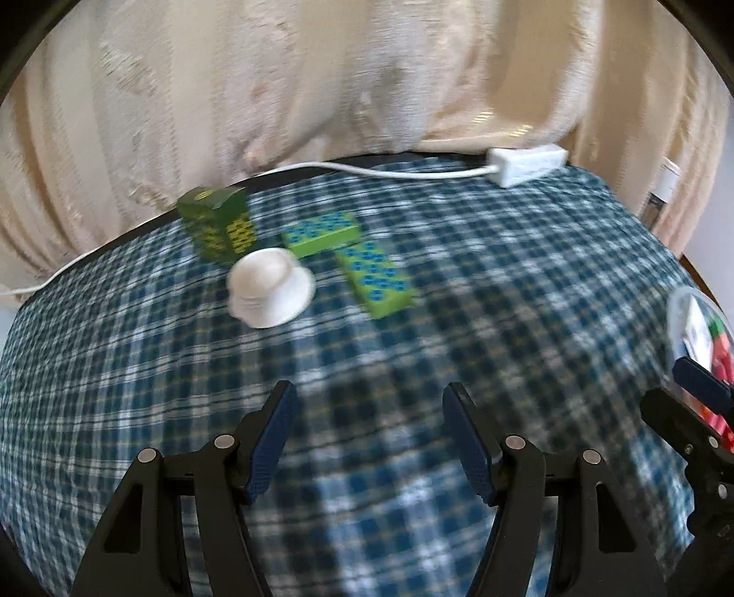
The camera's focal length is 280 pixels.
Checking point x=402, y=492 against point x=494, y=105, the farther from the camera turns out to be point x=494, y=105.
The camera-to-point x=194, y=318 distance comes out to 19.0 cm.
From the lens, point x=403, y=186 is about 29.5 cm away.
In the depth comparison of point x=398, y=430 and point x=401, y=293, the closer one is point x=398, y=430.
